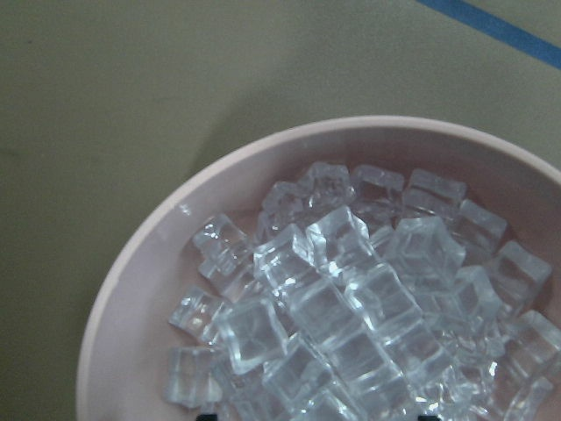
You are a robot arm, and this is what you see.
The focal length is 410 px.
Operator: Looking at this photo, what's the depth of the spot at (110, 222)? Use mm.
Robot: 230
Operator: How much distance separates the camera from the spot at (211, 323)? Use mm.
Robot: 176
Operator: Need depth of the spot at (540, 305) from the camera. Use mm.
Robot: 172
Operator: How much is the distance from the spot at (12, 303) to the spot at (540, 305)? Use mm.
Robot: 275
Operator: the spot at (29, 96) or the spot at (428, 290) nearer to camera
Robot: spot at (428, 290)
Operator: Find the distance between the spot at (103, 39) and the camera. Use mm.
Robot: 220
